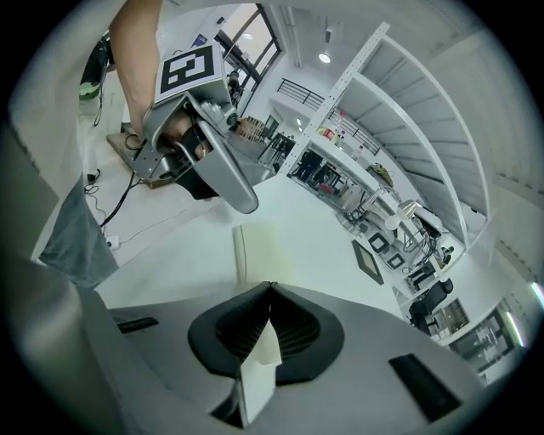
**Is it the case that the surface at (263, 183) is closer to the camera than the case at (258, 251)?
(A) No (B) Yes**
A

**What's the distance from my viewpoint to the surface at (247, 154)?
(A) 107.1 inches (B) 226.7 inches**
A

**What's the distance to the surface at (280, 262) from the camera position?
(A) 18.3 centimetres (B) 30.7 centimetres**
A

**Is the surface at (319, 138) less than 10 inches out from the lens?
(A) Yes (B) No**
B

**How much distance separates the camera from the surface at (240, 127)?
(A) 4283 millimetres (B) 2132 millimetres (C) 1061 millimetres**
A

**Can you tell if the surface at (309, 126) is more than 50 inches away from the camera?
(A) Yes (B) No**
B

